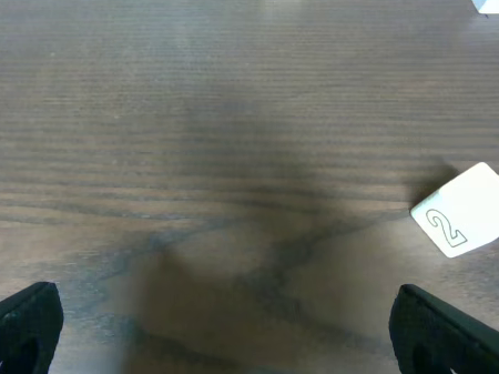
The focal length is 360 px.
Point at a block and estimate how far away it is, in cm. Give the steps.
Location: (476, 208)
Opposite edges: (449, 182), (492, 240)
Size in the image = √((492 − 449)² + (240 − 182)²) = 72 px
Physical size ≈ 3.0 cm
Depth = focal length × physical size ÷ size in the image = 360 × 3.0 ÷ 72 = 15.0 cm
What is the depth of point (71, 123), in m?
0.212
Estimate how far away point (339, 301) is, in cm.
17.1
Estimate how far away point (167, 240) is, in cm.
18.3
